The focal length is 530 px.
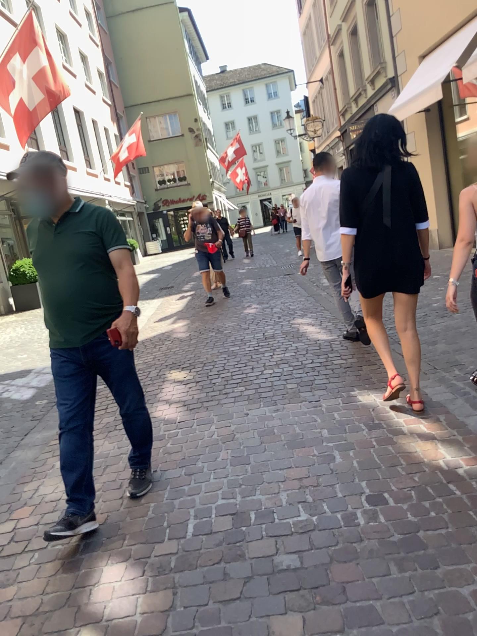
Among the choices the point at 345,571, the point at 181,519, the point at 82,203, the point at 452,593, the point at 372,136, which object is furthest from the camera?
the point at 372,136

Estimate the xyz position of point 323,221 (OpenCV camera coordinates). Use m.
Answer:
(0.74, -0.85, 4.70)

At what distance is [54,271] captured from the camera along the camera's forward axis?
2.35m

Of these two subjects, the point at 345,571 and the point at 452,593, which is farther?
the point at 345,571

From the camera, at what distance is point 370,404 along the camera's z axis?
3.36 metres

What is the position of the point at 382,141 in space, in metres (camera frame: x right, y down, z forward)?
(0.79, -0.96, 2.91)

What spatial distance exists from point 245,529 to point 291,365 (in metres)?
2.32

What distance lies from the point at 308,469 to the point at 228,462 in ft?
1.49

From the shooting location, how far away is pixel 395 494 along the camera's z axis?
2.30m

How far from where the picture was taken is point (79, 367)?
245 cm

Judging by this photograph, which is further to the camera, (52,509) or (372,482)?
(52,509)

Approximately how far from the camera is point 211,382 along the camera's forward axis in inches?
169

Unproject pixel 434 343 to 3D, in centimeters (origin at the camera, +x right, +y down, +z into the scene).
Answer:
(163, 22, 439)

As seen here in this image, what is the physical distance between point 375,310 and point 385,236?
0.63m

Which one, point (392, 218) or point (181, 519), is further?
point (392, 218)

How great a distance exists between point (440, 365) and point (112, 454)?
2.41 metres

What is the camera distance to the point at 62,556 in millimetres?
2242

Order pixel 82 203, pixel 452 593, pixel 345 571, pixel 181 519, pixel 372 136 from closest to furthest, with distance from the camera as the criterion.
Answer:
pixel 452 593 → pixel 345 571 → pixel 181 519 → pixel 82 203 → pixel 372 136

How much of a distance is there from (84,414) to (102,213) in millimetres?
938

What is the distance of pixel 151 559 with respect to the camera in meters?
2.11

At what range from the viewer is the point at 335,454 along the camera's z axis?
2.74 m

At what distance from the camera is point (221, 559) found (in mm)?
2039

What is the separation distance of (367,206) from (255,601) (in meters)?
2.08
